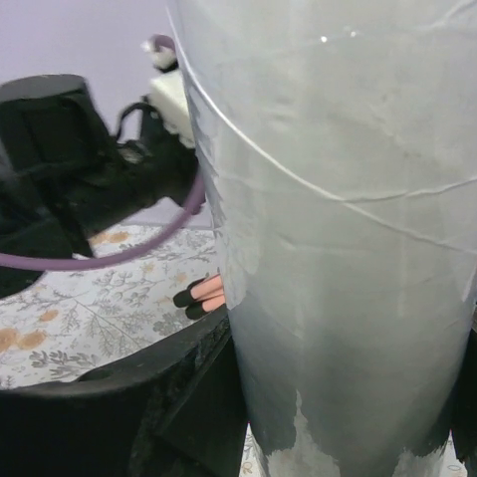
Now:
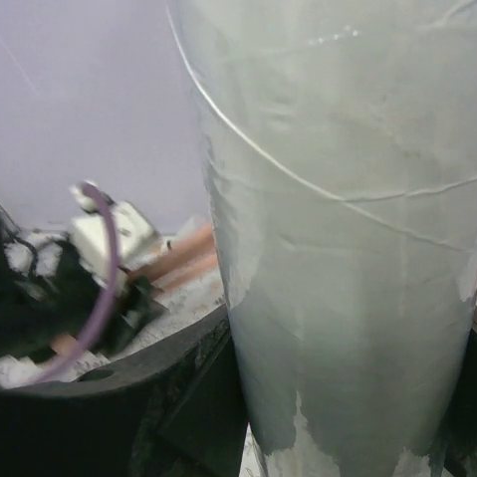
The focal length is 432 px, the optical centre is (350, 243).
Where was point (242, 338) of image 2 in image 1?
on the gripper
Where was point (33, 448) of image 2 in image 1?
on the gripper
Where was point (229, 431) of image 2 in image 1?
on the gripper
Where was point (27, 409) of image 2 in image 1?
on the gripper
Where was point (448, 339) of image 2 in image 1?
on the gripper
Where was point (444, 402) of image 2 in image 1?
on the gripper
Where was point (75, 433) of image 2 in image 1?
on the gripper
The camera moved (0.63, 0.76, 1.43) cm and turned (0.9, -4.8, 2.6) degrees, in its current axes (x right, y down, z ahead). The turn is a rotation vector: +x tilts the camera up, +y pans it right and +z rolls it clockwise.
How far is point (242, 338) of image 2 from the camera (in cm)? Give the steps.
Same point in image 1: it moves with the camera, so can't triangulate
Depth ≈ 9.2 cm
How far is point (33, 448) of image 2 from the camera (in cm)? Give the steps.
Same point in image 1: it moves with the camera, so can't triangulate
Depth ≈ 4.8 cm
